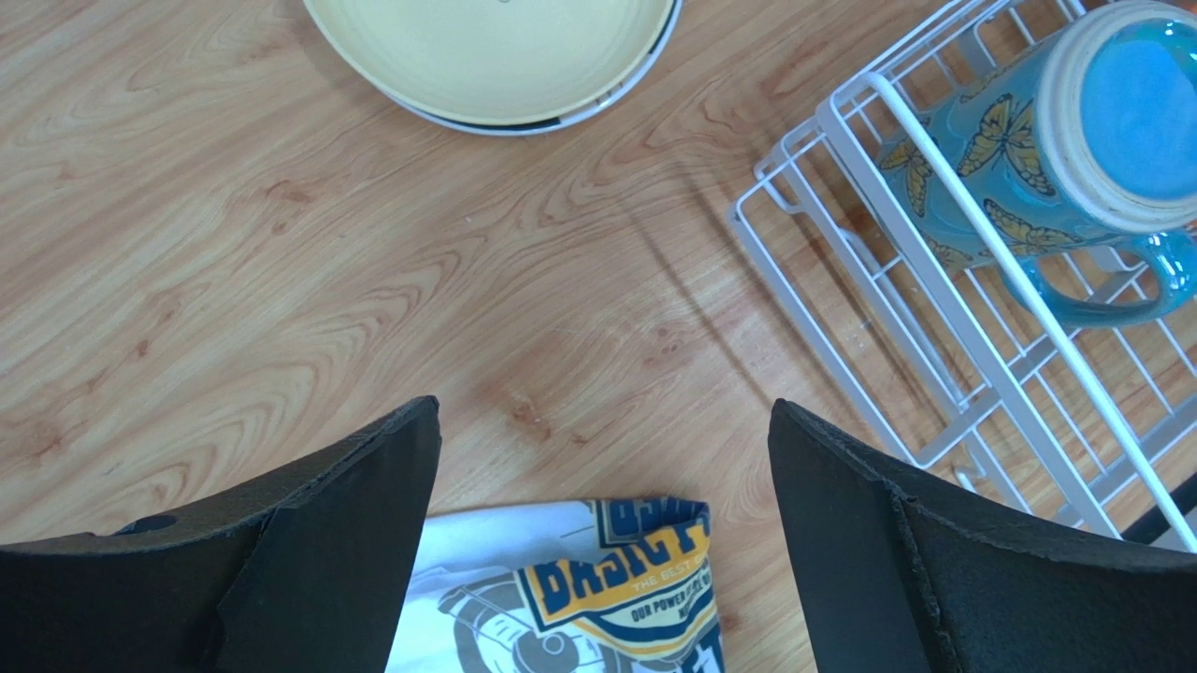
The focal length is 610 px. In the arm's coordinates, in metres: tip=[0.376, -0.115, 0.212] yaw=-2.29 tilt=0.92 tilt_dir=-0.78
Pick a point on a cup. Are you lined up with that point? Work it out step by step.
Cup: pixel (1066, 136)
Going straight down, the gripper lands at: (578, 390)
Error right in the picture ≈ 0.164 m
Error up in the picture ≈ 0.094 m
Picture right, in the arm's axes = (cos(yaw), sin(yaw)) = (cos(-2.29), sin(-2.29)) = (-0.659, -0.752)
Picture up, in the arm's axes = (-sin(yaw), cos(yaw)) = (0.752, -0.659)
Move = error right * picture right + error up * picture up = 0.164 * (-0.659, -0.752) + 0.094 * (0.752, -0.659) = (-0.037, -0.185) m
Goal = tip + move = (0.376, -0.115) + (-0.037, -0.185) = (0.339, -0.300) m
Length of the move = sqrt((-0.037)^2 + (-0.185)^2) = 0.189 m
Lined up (within 0.02 m)? 0.189 >= 0.02, so no
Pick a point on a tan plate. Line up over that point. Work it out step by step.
Tan plate: pixel (488, 62)
Going straight down, the gripper lands at: (578, 390)
Error right in the picture ≈ -0.051 m
Error up in the picture ≈ 0.178 m
Picture right, in the arm's axes = (cos(yaw), sin(yaw)) = (cos(-2.29), sin(-2.29)) = (-0.659, -0.752)
Picture up, in the arm's axes = (-sin(yaw), cos(yaw)) = (0.752, -0.659)
Move = error right * picture right + error up * picture up = -0.051 * (-0.659, -0.752) + 0.178 * (0.752, -0.659) = (0.167, -0.079) m
Goal = tip + move = (0.376, -0.115) + (0.167, -0.079) = (0.543, -0.194) m
Length of the move = sqrt(0.167^2 + (-0.079)^2) = 0.185 m
Lined up already (within 0.02 m)? 0.185 >= 0.02, so no
